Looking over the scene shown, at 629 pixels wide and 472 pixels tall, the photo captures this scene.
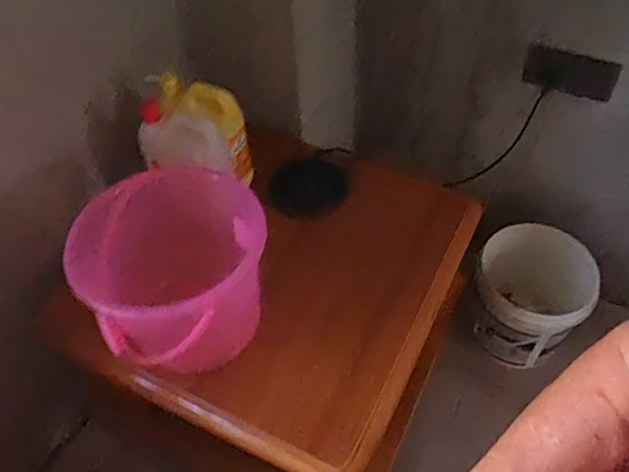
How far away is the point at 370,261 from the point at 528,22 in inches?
20.68

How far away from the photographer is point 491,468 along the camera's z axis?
0.357 meters

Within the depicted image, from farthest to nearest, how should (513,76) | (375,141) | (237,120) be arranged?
(375,141) → (513,76) → (237,120)

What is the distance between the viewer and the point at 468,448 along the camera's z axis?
1402 mm

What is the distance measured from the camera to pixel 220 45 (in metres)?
1.058

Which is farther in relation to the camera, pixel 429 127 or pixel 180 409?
pixel 429 127

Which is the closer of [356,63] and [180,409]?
[180,409]

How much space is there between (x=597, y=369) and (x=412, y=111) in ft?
3.286

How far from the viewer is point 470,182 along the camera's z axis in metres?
1.319

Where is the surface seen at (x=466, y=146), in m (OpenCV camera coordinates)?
(0.372, -0.219, 1.370)

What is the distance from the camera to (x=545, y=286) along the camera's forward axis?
54.23 inches

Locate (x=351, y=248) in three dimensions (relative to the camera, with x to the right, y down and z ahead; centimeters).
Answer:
(7.7, 2.6, 115.8)

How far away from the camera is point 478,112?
1226 mm

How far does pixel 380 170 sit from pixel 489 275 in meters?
0.449

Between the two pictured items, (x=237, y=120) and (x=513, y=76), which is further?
(x=513, y=76)

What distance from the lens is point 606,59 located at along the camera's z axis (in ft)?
3.421

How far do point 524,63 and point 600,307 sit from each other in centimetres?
74.4

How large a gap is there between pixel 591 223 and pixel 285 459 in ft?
3.314

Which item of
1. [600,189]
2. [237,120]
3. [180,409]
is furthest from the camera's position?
[600,189]

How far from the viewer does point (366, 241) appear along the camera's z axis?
45.21 inches

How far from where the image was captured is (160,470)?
1132 millimetres

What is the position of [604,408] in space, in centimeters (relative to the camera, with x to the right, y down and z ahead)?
(18.0, 10.8, 34.3)

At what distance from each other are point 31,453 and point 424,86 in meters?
1.034
